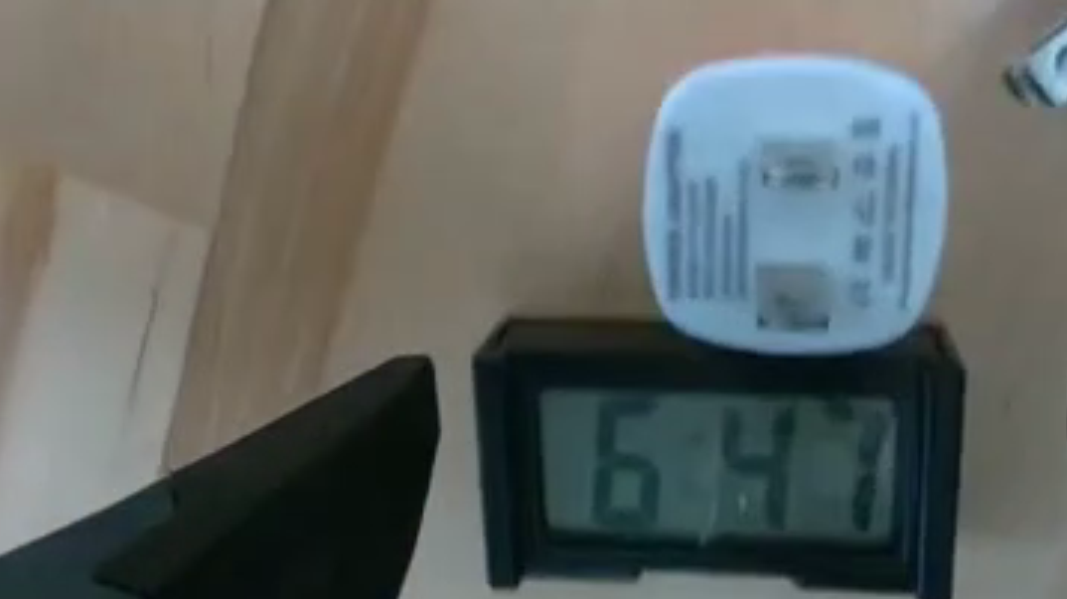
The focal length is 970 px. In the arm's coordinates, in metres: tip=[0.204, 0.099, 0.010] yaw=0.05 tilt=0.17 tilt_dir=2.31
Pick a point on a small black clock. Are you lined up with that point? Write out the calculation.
Small black clock: at (722, 460)
Going straight down, the gripper lands at: (761, 361)
Error right in the picture: about -0.005 m
Error up in the picture: about -0.013 m
Picture right, in the arm's axes = (cos(yaw), sin(yaw)) = (cos(0.05), sin(0.05)) = (0.999, 0.050)
Picture up, in the arm's axes = (-sin(yaw), cos(yaw)) = (-0.050, 0.999)
Move = error right * picture right + error up * picture up = -0.005 * (0.999, 0.050) + (-0.013) * (-0.050, 0.999) = (-0.004, -0.013) m
New position = tip + move = (0.204, 0.099) + (-0.004, -0.013) = (0.200, 0.086) m
Length of the move = sqrt((-0.004)^2 + (-0.013)^2) = 0.014 m
Lined up (within 0.02 m)? 0.014 < 0.02, so yes
